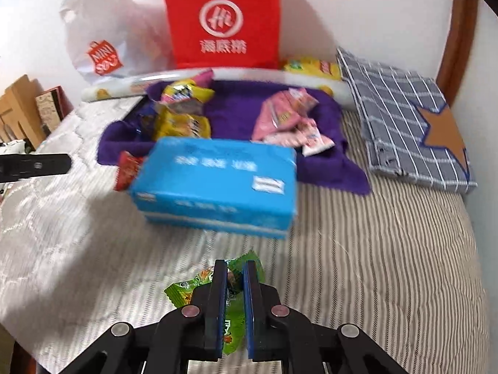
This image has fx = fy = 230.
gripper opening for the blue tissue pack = 9.3cm
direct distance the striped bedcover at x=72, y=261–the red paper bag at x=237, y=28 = 47.1cm
